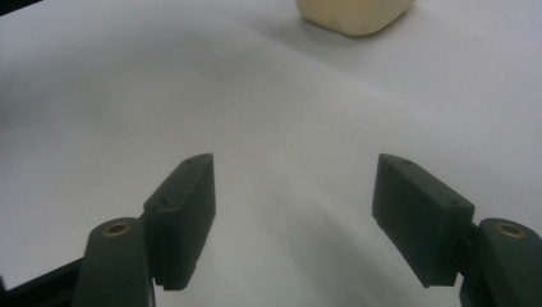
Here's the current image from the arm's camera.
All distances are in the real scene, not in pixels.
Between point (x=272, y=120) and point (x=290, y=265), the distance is 9.1 cm.
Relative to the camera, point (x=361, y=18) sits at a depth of 20.2 cm.
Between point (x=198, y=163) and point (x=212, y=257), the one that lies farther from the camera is point (x=212, y=257).
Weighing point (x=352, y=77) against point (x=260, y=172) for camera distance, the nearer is point (x=260, y=172).
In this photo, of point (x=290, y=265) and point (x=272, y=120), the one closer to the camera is point (x=290, y=265).
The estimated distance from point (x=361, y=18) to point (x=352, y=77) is 4.7 cm.
